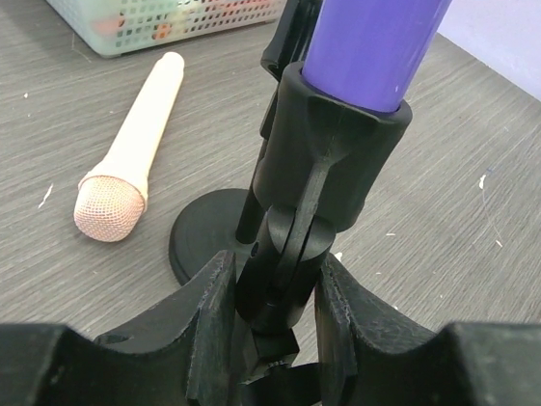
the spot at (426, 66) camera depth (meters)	0.625
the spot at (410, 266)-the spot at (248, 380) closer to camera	spot at (248, 380)
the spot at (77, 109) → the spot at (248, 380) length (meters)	0.347
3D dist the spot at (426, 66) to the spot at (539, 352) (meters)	0.667
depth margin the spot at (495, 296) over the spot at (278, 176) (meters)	0.241
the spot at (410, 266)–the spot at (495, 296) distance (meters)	0.084
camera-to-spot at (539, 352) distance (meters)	0.032
